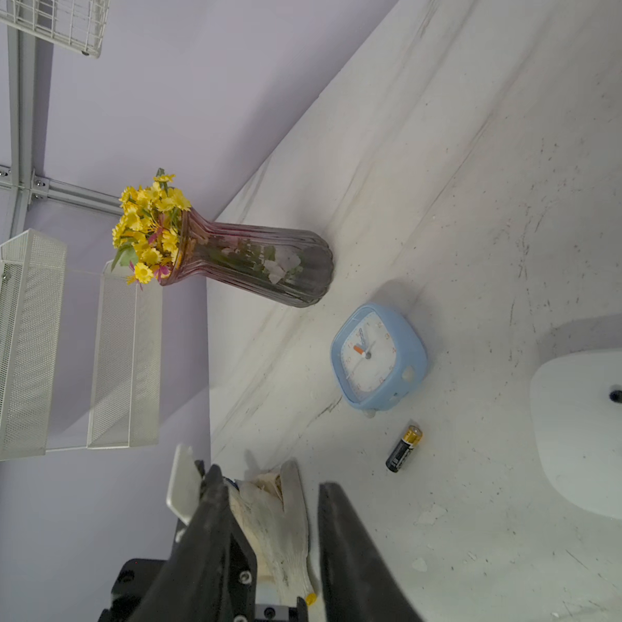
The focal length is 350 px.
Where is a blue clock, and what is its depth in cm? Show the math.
Location: (378, 351)
Edges: (345, 322), (405, 395)
Span in pixels = sqrt((405 - 345)^2 + (395 - 322)^2) = 94 px
Physical span ≈ 9.7 cm
Distance = focal length * physical span / span in pixels = 350 * 9.7 / 94 = 36.1 cm
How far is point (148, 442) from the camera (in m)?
0.584
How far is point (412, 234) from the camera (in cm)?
37.8
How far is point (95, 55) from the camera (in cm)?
31.2
